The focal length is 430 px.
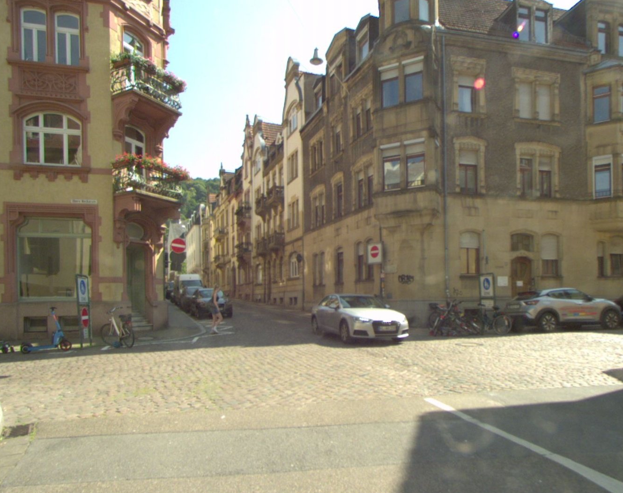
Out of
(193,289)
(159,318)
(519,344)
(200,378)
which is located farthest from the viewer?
(193,289)

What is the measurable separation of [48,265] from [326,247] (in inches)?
543

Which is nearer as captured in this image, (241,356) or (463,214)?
(241,356)

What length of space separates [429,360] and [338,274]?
14.0m

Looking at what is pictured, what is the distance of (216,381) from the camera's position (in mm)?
7773

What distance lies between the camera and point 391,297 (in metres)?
17.8

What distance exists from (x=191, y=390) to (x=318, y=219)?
66.3 feet

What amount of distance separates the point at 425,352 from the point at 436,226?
7894 mm

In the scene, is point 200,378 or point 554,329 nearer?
point 200,378

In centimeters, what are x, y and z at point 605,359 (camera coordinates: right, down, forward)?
(696, 265, 965)

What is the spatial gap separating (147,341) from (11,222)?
18.9 feet

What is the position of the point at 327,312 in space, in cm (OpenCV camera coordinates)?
(54, 211, 1329)

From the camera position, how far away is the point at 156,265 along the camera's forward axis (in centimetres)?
1639

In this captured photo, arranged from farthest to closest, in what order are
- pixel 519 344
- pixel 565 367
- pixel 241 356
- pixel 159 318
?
pixel 159 318, pixel 519 344, pixel 241 356, pixel 565 367

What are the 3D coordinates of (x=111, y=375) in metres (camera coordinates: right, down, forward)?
(-4.12, 2.66, 8.62)

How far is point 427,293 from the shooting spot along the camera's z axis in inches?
672

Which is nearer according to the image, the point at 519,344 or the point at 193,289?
the point at 519,344

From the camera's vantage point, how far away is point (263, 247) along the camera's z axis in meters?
34.9

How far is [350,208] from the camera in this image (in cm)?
2195

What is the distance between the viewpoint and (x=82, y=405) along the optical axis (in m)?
6.31

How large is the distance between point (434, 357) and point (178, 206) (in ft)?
36.0

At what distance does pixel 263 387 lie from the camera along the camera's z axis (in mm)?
7155

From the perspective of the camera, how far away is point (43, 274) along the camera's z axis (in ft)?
59.7
